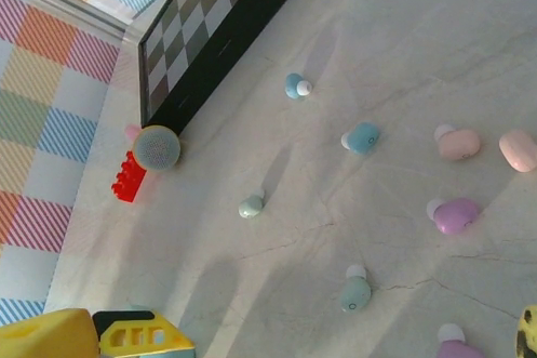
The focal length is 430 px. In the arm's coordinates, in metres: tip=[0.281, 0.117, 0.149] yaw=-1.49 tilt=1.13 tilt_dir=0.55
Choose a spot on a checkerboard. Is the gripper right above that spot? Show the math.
Checkerboard: pixel (217, 0)
Spot straight below the gripper: (530, 357)
Offset right in the picture ≈ -0.210 m
Offset up in the picture ≈ 0.349 m
Picture right, in the arm's axes = (cos(yaw), sin(yaw)) = (cos(-1.49), sin(-1.49)) = (0.081, -0.997)
Picture up, in the arm's axes = (-sin(yaw), cos(yaw)) = (0.997, 0.081)
Move = offset right × picture right + offset up × picture up = -0.210 × (0.081, -0.997) + 0.349 × (0.997, 0.081) = (0.331, 0.238) m
Target = tip + move = (0.281, 0.117) + (0.331, 0.238) = (0.612, 0.355) m
Length of the move = √(0.331² + 0.238²) = 0.408 m
Lined up (within 0.02 m)? 0.408 ≥ 0.02, so no
